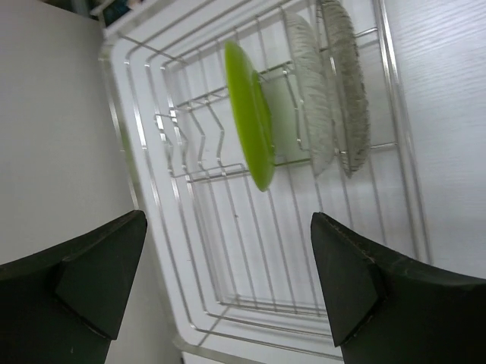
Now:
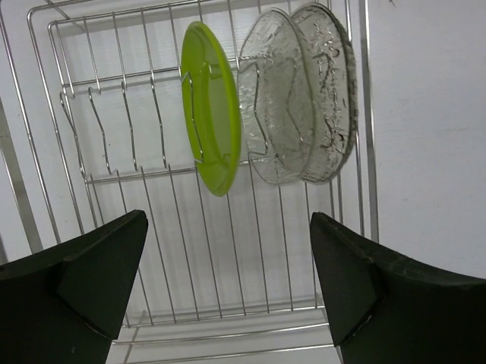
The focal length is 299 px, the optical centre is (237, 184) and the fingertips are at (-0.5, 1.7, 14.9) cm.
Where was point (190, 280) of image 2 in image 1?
[267, 273]
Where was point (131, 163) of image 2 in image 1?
[217, 164]
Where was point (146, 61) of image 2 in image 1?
[223, 79]
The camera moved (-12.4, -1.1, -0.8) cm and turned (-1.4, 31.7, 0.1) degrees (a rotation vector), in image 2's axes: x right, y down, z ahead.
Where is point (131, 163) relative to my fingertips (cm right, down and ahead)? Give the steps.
Match in image 1: (217, 164)
Lens distortion: small
With the camera's turn undone = (217, 164) rotated by (1.4, -31.7, -0.1) degrees = (23, 151)
Shift in x = 23 - 131 = -108 px
Pixels from centre = 23 - 237 = -214 px
Depth = (focal length × move right - pixels from centre × move ahead) / shift = (299 × (-12.4) - (-214) × (-0.8)) / (-108) = (-3707.6 - 171.2) / (-108) = -3878.8 / (-108) = 35.9 cm
Right of the camera = (x - centre x) × depth / focal length = (131 - 237) × 35.9 / 299 = -12.7 cm
Down from the camera = (y - centre y) × depth / focal length = (163 - 184) × 35.9 / 299 = -2.5 cm
From the fingertips = (right, down, depth) - fingertips = (-12.7, -2.5, 35.9) - (-0.5, 1.7, 14.9) = (-12.2, -4.2, 21.0) cm
Between the fingers? no
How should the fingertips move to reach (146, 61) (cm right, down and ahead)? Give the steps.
Match in image 1: (223, 79)
Lens distortion: small
With the camera's turn undone = (223, 79) rotated by (1.4, -31.7, -0.1) degrees = (31, 47)
Shift in x = 31 - 146 = -115 px
Pixels from centre = 31 - 237 = -206 px
Depth = (focal length × move right - pixels from centre × move ahead) / shift = (299 × (-12.4) - (-206) × (-0.8)) / (-115) = (-3707.6 - 164.8) / (-115) = -3872.4 / (-115) = 33.7 cm
Right of the camera ≈ -10.3 cm
Down from the camera ≈ -14.1 cm
From the fingertips = (right, down, depth) - fingertips = (-10.3, -14.1, 33.7) - (-0.5, 1.7, 14.9) = (-9.8, -15.8, 18.8) cm
Between the fingers? no
